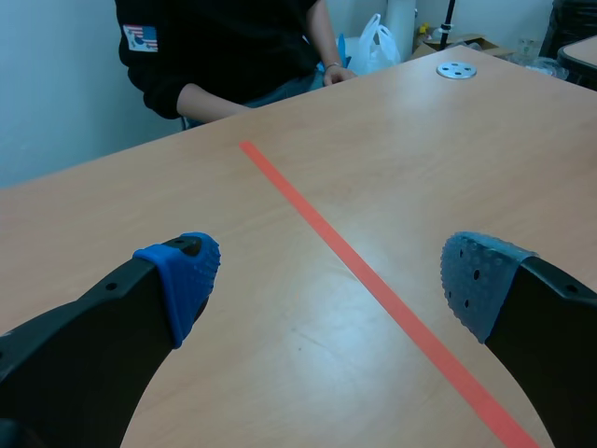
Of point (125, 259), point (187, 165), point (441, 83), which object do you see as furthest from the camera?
point (441, 83)

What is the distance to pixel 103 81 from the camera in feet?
2.930

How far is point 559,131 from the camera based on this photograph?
1.837 ft

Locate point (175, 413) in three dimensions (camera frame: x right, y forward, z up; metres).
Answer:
(-0.103, 0.297, -0.149)

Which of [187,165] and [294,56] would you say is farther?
[294,56]

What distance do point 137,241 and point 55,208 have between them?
0.153 metres

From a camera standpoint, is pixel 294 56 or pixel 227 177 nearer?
pixel 227 177

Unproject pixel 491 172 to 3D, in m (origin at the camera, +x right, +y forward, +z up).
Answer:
(0.258, 0.497, 0.081)

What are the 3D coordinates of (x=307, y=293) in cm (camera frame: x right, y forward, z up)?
(0.6, 37.3, -6.3)

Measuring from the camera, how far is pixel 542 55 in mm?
2159

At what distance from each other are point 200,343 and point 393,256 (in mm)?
219

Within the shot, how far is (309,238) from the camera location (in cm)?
42.8

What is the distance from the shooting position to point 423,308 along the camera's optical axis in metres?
0.353

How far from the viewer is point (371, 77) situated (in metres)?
0.734

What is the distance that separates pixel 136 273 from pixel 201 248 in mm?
24

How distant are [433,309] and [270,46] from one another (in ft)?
2.576

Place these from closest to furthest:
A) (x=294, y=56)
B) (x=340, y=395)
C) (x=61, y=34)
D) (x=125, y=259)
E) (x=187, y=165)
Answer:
(x=340, y=395) → (x=125, y=259) → (x=187, y=165) → (x=61, y=34) → (x=294, y=56)

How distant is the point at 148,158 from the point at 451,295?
547mm

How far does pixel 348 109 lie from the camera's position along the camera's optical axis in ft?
2.119

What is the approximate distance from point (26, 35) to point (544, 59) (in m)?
2.484

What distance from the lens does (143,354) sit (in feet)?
0.296

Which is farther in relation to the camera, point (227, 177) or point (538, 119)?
point (538, 119)

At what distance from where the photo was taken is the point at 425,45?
2.184 meters
